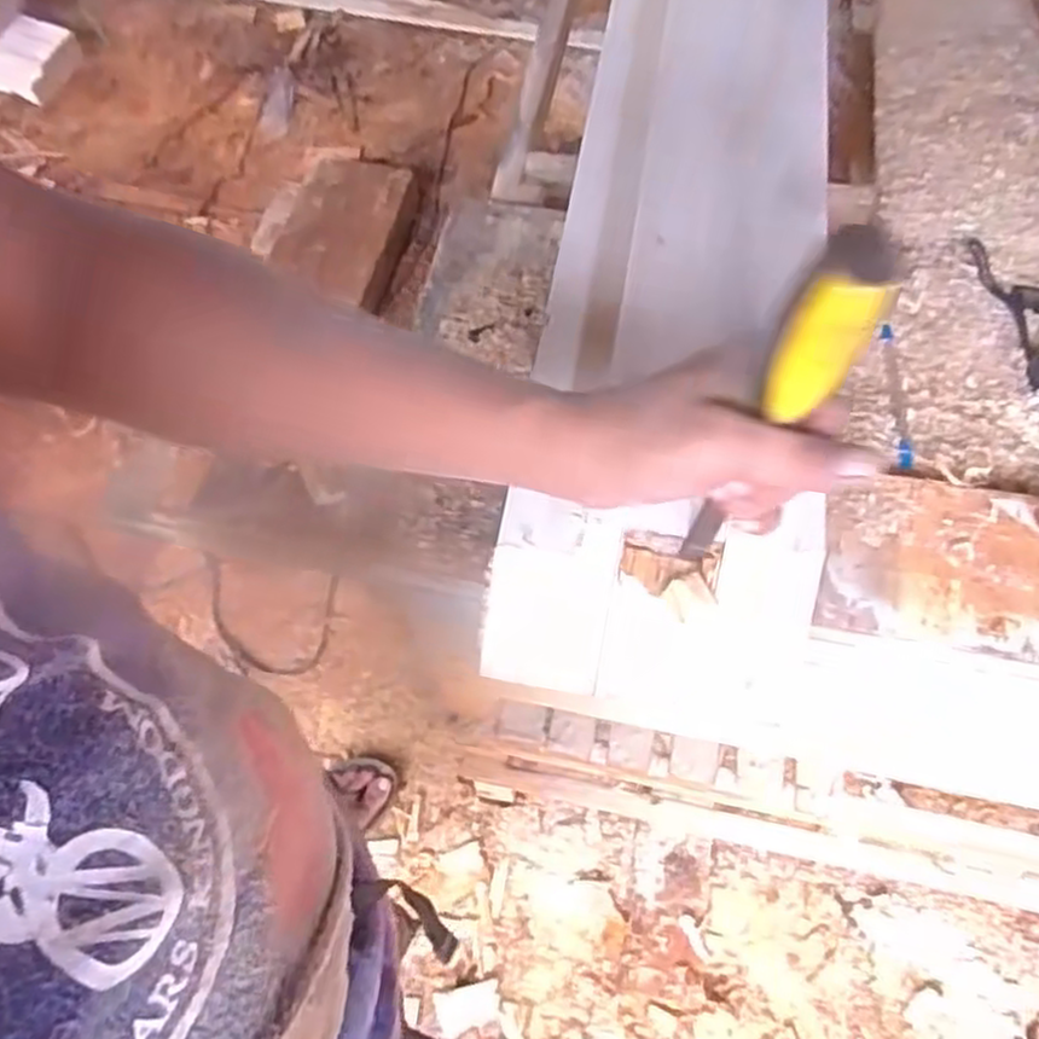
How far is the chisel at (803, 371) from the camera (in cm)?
37.0
